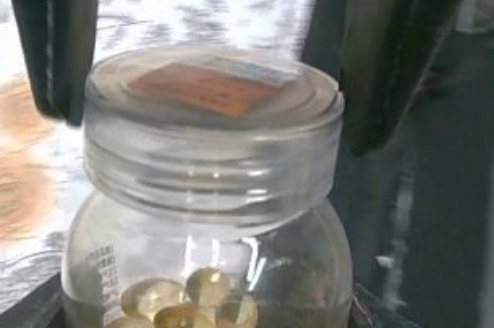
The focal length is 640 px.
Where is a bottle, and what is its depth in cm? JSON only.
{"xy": [209, 254], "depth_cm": 9.1}
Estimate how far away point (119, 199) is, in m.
0.09
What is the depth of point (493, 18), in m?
0.40
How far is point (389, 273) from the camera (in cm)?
31.4
